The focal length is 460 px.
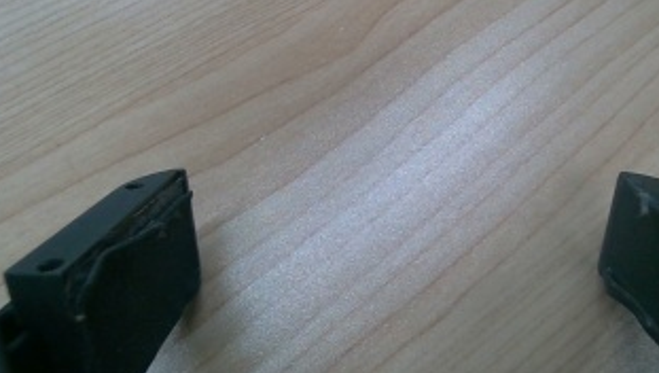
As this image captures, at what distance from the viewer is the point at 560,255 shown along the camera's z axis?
12.6cm

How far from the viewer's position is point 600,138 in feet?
0.452

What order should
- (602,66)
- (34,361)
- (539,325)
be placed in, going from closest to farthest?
(34,361) → (539,325) → (602,66)

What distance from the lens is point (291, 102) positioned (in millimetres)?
150

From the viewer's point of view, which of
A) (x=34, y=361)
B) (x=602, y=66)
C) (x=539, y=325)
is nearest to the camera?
(x=34, y=361)

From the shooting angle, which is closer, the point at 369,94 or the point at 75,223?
the point at 75,223

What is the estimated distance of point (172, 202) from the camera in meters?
0.094

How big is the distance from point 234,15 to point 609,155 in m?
0.133

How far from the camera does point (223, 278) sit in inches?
5.18

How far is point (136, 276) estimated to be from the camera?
81 millimetres

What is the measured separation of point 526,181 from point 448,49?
5.2cm

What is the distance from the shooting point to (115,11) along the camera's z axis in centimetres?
16.9

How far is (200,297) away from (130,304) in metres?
0.052

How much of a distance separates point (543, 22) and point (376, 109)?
6.8 centimetres

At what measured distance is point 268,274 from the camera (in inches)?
5.15

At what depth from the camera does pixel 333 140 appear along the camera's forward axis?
0.473ft

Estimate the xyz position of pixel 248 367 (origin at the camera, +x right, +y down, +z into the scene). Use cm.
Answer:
(-2.1, 4.8, 12.3)

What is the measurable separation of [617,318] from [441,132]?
73mm

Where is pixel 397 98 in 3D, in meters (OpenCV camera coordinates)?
(0.022, -0.028, 0.148)

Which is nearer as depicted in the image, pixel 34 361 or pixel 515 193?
pixel 34 361

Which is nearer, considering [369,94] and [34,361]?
[34,361]

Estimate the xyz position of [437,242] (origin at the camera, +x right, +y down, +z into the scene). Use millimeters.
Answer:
(31, 16, 130)

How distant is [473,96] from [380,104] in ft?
0.100
